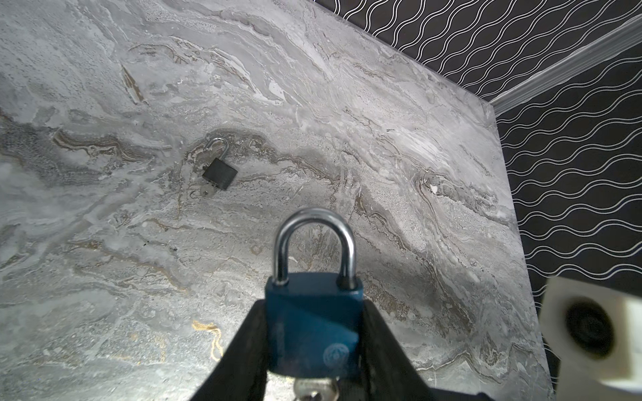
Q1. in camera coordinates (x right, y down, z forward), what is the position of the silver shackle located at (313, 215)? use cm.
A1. (-0.1, 0.9, 8.2)

